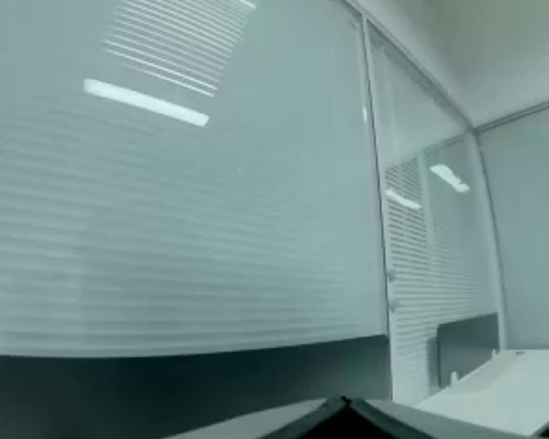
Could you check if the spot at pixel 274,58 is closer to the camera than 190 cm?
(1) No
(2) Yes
(2) Yes
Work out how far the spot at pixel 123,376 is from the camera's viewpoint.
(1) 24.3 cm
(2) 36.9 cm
(2) 36.9 cm
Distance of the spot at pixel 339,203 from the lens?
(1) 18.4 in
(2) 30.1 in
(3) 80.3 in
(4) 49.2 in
(2) 30.1 in
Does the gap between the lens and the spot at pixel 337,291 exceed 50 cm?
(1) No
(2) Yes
(2) Yes
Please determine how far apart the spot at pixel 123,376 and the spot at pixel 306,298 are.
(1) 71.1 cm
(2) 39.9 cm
(2) 39.9 cm
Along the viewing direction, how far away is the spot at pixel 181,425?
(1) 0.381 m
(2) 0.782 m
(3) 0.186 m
(1) 0.381 m
